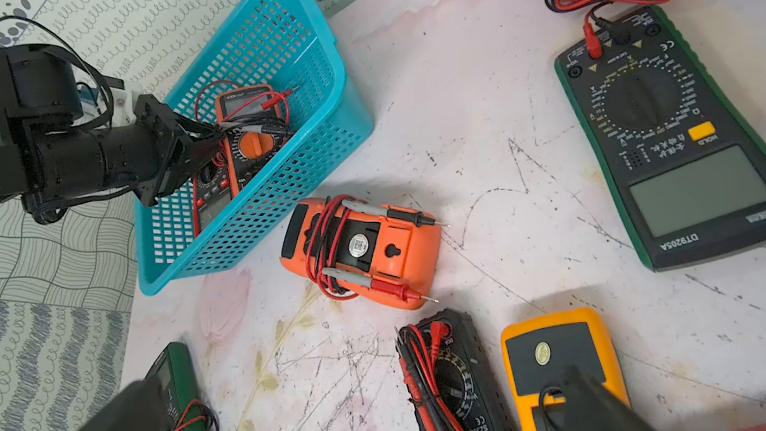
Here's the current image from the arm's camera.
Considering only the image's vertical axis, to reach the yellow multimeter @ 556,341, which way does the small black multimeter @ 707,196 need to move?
down
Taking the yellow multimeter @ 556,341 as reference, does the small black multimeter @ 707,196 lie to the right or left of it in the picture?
right
